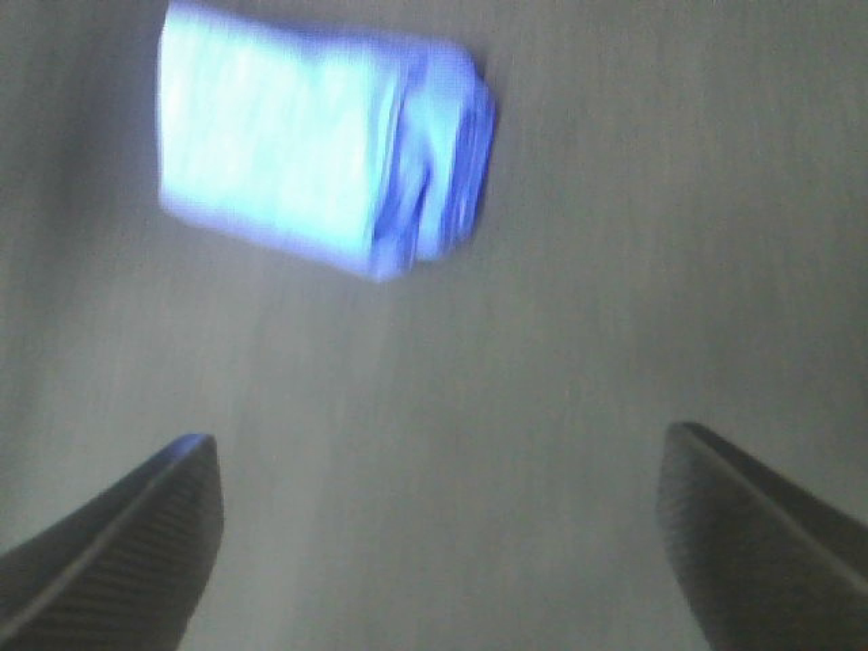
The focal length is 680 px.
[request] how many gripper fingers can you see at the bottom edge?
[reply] Two gripper fingers are visible.
[request] How far forward must the end effector still travel before its fingertips come level with the towel at (318, 148) in inches? Roughly is fine.
[reply] 10
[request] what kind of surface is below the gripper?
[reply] It's a plain, dark grey surface.
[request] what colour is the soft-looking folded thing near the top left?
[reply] bright blue, washed out to pale cyan
[request] Give the lateral move that would center the gripper on the towel at (318, 148). Measure in inches. Roughly is fine. Positive means left.
[reply] 2
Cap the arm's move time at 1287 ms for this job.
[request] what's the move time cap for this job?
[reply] The move time cap is 1287 ms.
